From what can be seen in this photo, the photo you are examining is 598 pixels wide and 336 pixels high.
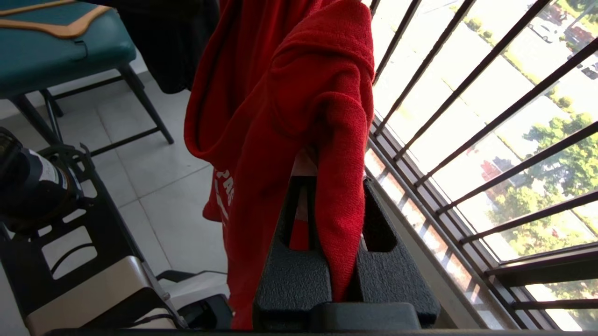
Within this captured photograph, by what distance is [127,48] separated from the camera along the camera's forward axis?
903 millimetres

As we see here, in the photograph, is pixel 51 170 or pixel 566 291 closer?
pixel 51 170

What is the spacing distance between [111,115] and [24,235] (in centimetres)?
116.8

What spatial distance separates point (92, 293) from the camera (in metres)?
0.410

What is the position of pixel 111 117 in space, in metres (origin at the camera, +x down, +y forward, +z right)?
(-0.246, 1.422, -0.920)

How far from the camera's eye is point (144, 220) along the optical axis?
4.175 ft

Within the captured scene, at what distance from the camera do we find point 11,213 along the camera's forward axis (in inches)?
16.14

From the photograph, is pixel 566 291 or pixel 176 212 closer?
pixel 566 291

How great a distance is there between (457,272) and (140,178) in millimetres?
1349

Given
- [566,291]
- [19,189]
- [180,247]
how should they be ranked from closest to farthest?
[19,189] < [566,291] < [180,247]

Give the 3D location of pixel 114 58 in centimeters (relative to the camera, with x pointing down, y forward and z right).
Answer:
(-33.7, 90.9, -58.0)

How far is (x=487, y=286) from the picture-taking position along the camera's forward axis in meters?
1.008

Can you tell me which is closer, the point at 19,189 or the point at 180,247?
the point at 19,189

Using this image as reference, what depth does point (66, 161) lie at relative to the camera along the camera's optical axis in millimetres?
482

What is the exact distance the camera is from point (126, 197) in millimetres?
1311

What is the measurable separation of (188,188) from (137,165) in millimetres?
276

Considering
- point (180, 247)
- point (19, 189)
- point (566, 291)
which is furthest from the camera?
point (180, 247)

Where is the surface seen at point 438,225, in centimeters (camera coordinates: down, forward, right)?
(20.1, 106.5, 47.5)

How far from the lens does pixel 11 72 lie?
814 mm

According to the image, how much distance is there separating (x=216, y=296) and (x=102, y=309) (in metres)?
0.590

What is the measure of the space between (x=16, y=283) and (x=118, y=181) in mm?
1028

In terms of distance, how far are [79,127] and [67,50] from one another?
65.5 centimetres

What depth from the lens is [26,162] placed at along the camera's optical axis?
1.258 feet
